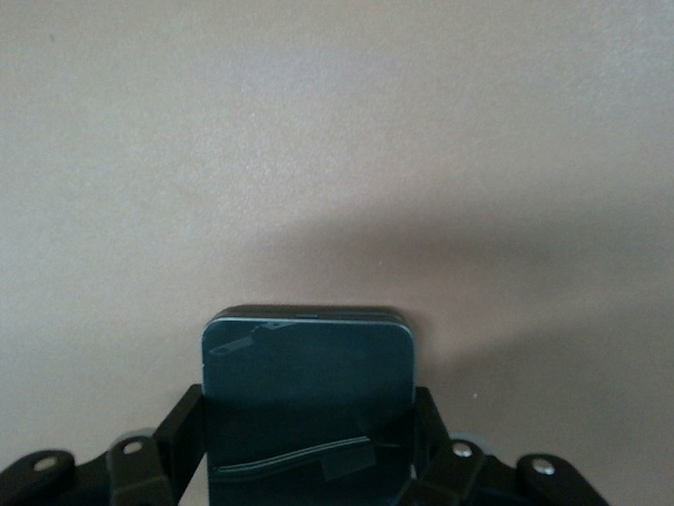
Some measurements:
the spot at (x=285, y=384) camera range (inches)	5.4
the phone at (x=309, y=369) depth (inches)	5.4
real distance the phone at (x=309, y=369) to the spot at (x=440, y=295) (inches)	2.1
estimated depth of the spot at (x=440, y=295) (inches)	5.8
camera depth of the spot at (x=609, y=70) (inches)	5.3
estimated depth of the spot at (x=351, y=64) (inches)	5.6
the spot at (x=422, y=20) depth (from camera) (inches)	5.4
